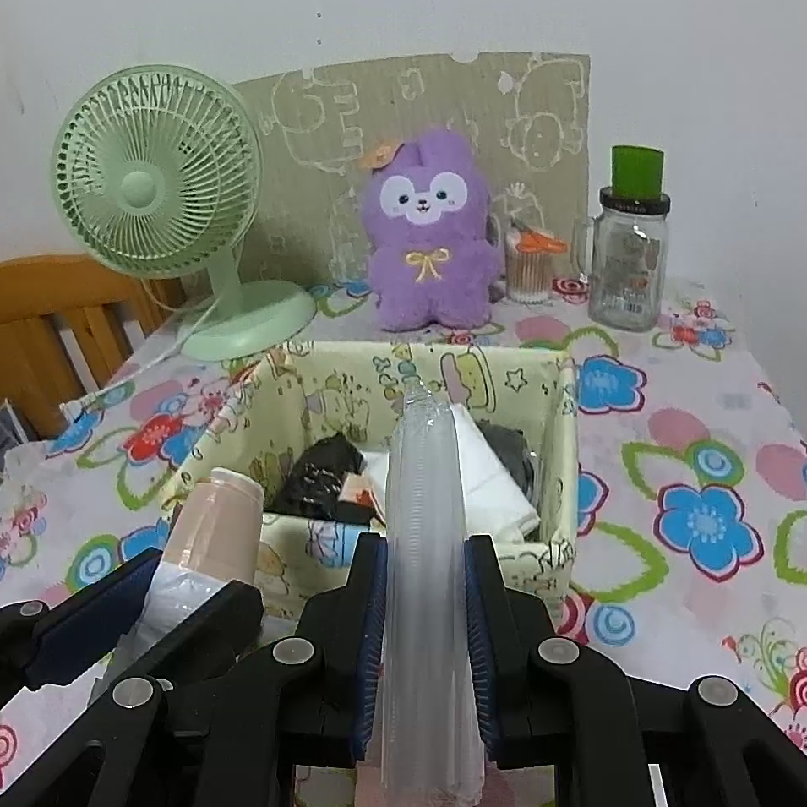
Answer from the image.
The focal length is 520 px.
(1) After exchanging the two side halves of this picture, would the right half contain the green fan?
Solution: yes
(2) Is the purple plush less likely than the green cap seen at [639, 166] to fit entirely within the robot hand?
Solution: yes
(3) With a horizontal ruler's zero at the left edge of the photo, which has the larger reading, the green fan or the green cap seen at [639, 166]?
Solution: the green cap
(4) Should a centred tool travel away from or towards the left side of the frame to grab the green cap seen at [639, 166]?
Solution: away from
